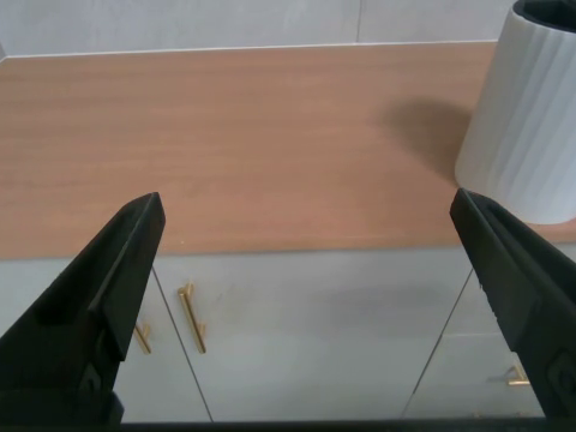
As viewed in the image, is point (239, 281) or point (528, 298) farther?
point (239, 281)

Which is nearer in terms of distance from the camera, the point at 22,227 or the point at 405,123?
the point at 22,227

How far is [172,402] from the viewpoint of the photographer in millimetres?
772

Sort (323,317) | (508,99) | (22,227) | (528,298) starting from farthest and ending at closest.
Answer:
1. (323,317)
2. (22,227)
3. (508,99)
4. (528,298)

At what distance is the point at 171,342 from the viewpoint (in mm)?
564

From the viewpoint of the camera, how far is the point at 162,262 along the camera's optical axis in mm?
418

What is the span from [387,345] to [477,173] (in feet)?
0.990

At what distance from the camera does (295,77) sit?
0.699 m

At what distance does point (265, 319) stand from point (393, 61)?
535mm

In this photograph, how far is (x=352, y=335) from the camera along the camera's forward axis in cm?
56.0

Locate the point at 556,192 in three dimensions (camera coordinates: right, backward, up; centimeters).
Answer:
(25.4, -37.2, 2.2)

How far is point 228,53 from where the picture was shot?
79.7 cm

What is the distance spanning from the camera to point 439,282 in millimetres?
469

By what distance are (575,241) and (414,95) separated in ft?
1.091

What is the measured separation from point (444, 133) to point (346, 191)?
0.193 metres

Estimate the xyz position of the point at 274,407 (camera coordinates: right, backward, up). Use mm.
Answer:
(-29, -805, -399)

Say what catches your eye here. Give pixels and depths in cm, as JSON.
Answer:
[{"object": "holder", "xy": [558, 108], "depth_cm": 32.4}]

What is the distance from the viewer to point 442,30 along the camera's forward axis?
2.652 ft
